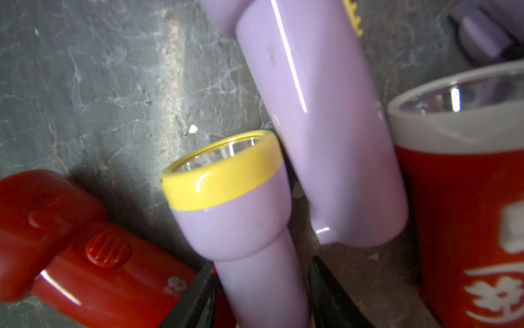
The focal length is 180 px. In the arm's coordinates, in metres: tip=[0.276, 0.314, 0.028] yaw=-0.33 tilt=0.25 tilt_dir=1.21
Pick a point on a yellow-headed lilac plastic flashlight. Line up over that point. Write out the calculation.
Yellow-headed lilac plastic flashlight: at (241, 227)
Spot straight below the gripper: (259, 266)
Offset right in the picture: about -0.007 m
Offset up in the picture: about 0.039 m
Picture right, in the arm's axes = (cos(yaw), sin(yaw)) = (cos(-0.33), sin(-0.33)) = (0.946, -0.324)
Picture up, in the arm's axes = (-sin(yaw), cos(yaw)) = (0.324, 0.946)
Move = offset right * picture right + offset up * picture up = -0.007 * (0.946, -0.324) + 0.039 * (0.324, 0.946) = (0.006, 0.039) m
Target = tip + move = (0.276, 0.314) + (0.006, 0.039) = (0.282, 0.353) m
Distance to move = sqrt(0.006^2 + 0.039^2) = 0.039 m
Already lined up (within 0.02 m)? 0.039 >= 0.02, so no
